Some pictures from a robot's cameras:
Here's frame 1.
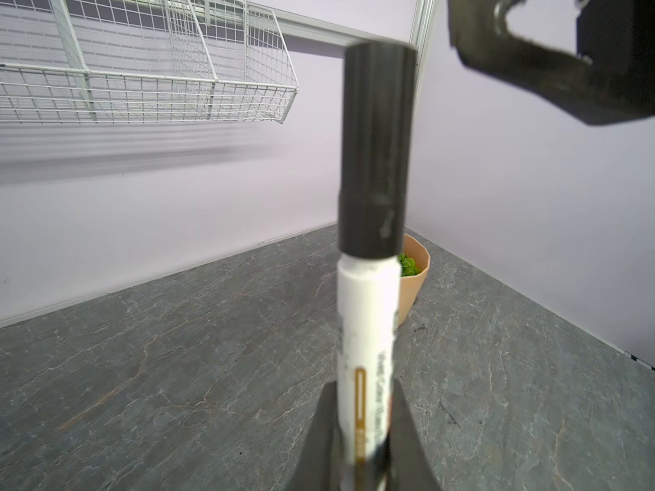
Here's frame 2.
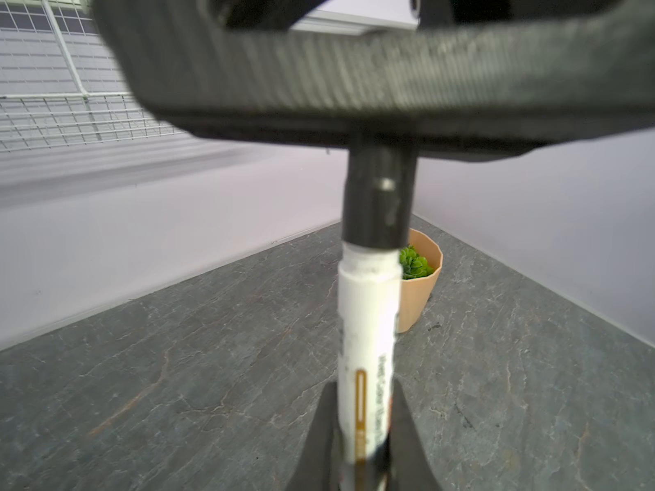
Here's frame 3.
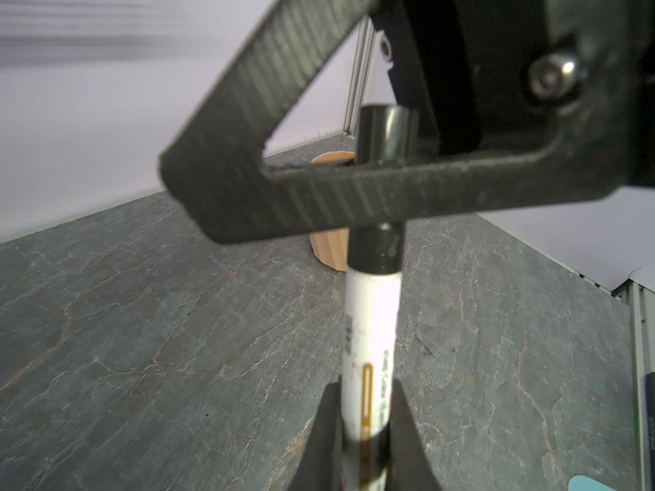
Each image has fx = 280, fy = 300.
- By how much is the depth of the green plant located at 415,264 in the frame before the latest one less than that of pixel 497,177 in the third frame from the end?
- 21.5 cm
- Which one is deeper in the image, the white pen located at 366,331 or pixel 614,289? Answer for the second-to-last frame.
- pixel 614,289
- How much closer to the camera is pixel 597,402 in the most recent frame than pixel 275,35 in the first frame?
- 15.2 cm
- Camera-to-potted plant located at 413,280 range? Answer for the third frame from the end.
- 37.3 cm
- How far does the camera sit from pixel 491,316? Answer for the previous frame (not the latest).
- 46.1 cm
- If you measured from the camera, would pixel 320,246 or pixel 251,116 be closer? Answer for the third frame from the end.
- pixel 251,116
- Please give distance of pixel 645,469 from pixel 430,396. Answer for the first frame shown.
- 26.0 cm
